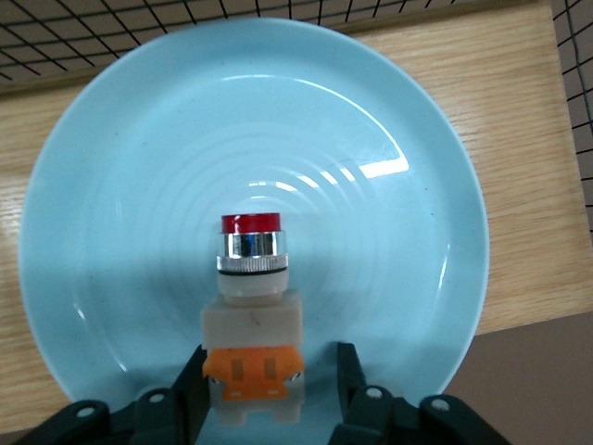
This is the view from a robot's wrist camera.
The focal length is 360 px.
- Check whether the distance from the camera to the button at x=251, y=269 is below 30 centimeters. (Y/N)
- Y
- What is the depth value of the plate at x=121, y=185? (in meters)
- approx. 0.159 meters
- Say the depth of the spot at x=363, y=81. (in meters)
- approx. 0.157 meters
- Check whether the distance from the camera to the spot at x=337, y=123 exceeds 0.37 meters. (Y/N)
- N
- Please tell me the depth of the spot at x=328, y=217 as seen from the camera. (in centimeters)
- approx. 16.5 centimeters
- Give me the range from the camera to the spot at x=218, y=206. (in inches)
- approx. 6.4 inches
